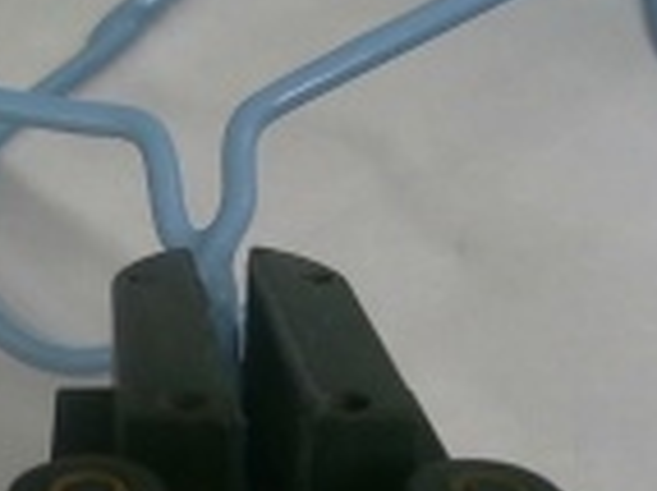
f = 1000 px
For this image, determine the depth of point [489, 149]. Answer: About 18 cm.
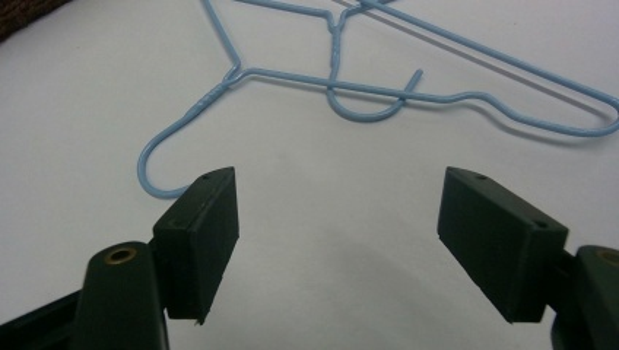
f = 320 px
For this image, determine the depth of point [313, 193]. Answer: About 17 cm.
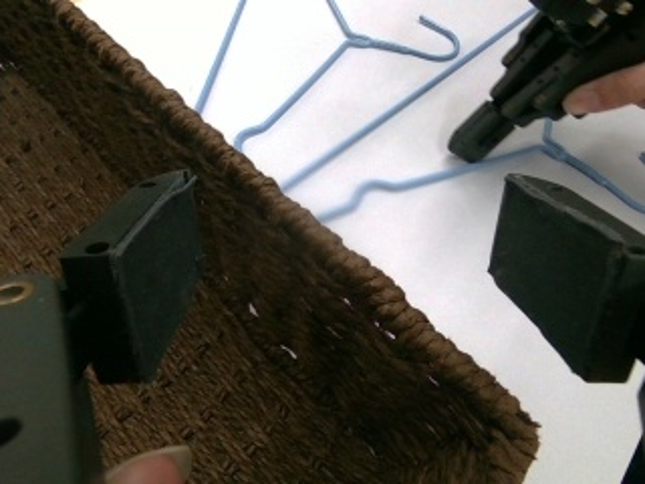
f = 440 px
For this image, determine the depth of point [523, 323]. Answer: About 25 cm.
